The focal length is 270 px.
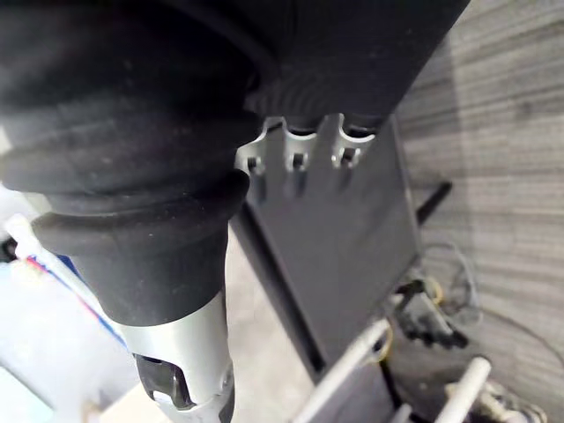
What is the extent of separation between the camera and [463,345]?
3.175ft

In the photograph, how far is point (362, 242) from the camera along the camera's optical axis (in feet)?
1.588

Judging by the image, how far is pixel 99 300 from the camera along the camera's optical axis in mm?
66

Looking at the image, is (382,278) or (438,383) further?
(438,383)

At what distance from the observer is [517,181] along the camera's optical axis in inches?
22.92

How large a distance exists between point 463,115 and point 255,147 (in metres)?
0.649

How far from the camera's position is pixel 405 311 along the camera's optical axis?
1062 mm

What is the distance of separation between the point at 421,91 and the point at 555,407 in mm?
1125

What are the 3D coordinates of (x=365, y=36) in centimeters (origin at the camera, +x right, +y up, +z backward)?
(2.1, 4.3, -6.2)

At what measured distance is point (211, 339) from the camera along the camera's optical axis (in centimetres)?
7.6

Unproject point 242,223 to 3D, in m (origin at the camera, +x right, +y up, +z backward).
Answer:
(-0.041, -0.001, -0.328)

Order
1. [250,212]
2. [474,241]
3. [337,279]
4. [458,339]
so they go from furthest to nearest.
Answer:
[458,339] > [474,241] > [337,279] > [250,212]

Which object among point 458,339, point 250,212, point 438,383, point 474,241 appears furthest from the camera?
point 438,383

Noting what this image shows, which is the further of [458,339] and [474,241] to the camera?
[458,339]

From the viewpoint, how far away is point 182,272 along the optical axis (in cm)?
6.2

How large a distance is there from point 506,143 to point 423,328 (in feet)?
2.531

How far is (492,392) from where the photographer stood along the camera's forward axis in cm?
91.0

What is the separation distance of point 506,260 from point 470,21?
57.9 cm

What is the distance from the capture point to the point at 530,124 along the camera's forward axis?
1.684 ft

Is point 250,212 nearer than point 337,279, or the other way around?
point 250,212

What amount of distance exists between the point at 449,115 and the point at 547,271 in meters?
0.458

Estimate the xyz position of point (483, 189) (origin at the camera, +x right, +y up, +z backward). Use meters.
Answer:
(0.501, 0.081, -0.643)
